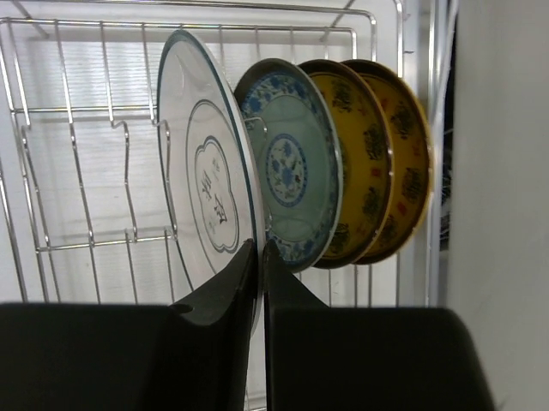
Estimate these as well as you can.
Point to the white plate, then give the depth in millimetres. Don't guess: give n/a if it isn't shown.
[204, 175], 200 millimeters
Need the closer of the spot at pixel [354, 300] and the spot at pixel [250, 87] to the camera.
the spot at pixel [250, 87]
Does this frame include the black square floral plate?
no
Find the depth of the teal plate seen at [292, 171]. Use millimetres. Don't guess: give n/a if it isn't shown.
241 millimeters
